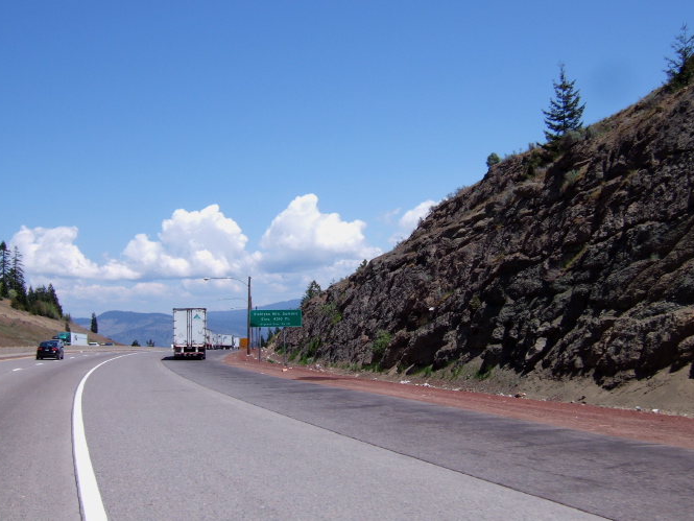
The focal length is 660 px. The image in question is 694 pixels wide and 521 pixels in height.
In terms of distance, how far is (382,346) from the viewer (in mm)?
34331

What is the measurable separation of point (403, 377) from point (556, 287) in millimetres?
9481

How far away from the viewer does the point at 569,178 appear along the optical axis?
25.5 m

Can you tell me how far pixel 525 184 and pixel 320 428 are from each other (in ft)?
67.9

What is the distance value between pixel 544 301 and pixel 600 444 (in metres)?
13.1

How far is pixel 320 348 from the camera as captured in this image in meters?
47.8

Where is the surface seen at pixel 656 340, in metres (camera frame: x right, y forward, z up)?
(7.88, 16.40, -2.04)

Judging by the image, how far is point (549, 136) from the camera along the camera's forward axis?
34.2m

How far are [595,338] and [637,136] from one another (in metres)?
7.94

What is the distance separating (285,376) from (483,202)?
1440cm

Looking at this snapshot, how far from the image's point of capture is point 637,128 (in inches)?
894

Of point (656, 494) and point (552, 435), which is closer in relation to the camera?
point (656, 494)

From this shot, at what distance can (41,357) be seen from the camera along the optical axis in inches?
2079

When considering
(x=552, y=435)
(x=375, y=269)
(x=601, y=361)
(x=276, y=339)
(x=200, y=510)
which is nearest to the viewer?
(x=200, y=510)

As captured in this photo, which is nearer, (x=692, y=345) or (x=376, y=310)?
(x=692, y=345)

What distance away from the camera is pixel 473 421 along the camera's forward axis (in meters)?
12.9

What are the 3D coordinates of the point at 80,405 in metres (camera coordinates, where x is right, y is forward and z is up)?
(-6.58, 16.45, -3.59)

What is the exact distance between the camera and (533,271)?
2417 cm

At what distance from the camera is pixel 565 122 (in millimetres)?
35214

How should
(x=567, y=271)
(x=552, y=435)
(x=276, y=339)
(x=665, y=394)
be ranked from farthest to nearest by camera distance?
1. (x=276, y=339)
2. (x=567, y=271)
3. (x=665, y=394)
4. (x=552, y=435)

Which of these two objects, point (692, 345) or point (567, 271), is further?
point (567, 271)

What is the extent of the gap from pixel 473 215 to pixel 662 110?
13587 mm

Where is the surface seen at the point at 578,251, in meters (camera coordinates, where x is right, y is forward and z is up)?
(8.06, 22.52, 0.33)
